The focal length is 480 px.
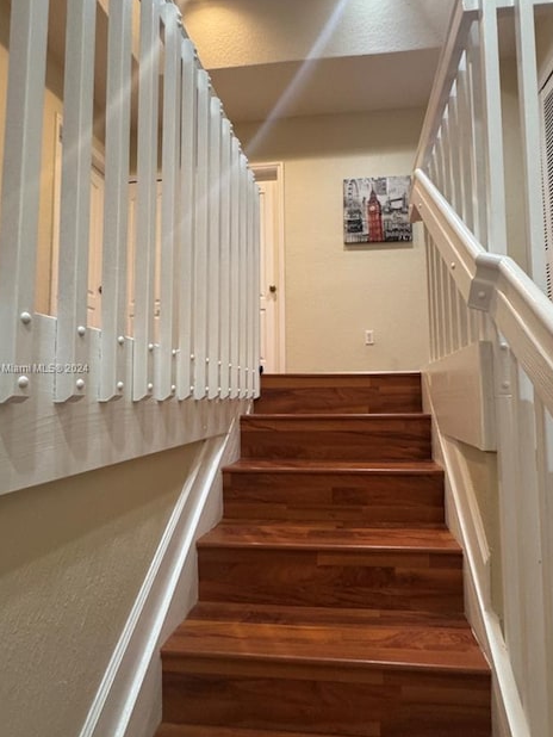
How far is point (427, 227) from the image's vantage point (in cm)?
166

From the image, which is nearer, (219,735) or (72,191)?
(72,191)

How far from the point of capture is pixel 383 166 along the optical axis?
12.8ft

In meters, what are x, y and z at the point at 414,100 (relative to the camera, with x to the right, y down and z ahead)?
(1.11, -2.15, 3.77)

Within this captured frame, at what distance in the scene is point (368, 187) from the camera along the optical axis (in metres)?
3.91

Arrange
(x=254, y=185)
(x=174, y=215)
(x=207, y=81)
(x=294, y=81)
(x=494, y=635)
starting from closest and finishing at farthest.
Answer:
(x=494, y=635) < (x=174, y=215) < (x=207, y=81) < (x=254, y=185) < (x=294, y=81)

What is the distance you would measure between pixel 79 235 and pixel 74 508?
0.55m

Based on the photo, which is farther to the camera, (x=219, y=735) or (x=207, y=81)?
(x=207, y=81)

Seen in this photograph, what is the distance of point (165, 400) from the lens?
1.34 meters

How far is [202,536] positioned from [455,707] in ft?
2.94

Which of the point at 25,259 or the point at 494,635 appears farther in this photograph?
the point at 494,635

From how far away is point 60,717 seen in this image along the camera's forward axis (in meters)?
0.98

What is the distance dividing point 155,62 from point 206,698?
5.56ft

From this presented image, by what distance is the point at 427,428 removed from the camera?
2004 millimetres

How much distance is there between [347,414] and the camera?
2.23 meters

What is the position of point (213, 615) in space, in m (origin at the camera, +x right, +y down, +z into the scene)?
(-0.19, 0.77, 1.50)

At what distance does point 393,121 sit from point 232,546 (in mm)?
3669

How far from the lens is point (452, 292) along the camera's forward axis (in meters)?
1.65

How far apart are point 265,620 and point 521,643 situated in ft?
2.44

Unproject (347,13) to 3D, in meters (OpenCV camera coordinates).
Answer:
(0.51, -2.50, 3.34)

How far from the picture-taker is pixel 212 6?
351 centimetres

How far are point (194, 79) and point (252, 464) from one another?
1.42m

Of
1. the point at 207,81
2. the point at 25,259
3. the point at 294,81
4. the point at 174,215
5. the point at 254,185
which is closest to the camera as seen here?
the point at 25,259
